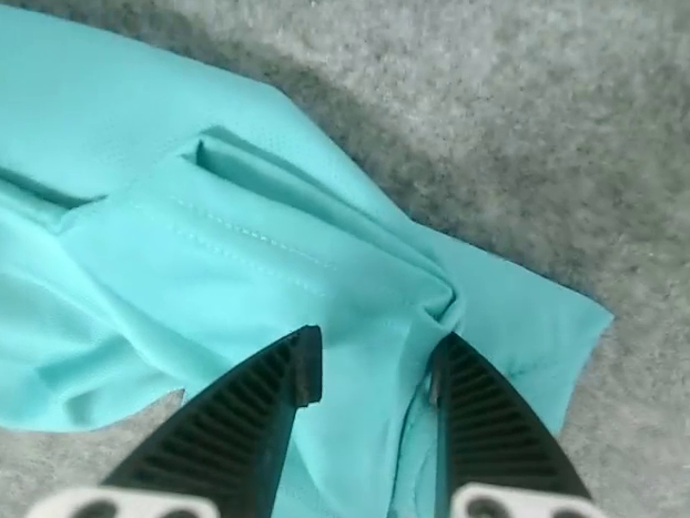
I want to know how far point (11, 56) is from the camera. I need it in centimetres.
Close to 13.1 cm.
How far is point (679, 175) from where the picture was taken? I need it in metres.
About 0.150 m.
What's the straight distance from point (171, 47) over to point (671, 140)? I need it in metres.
roughly 0.146 m
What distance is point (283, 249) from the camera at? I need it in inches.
Around 5.6 in.
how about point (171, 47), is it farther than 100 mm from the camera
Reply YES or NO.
YES
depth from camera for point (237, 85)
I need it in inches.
5.3 in from the camera.
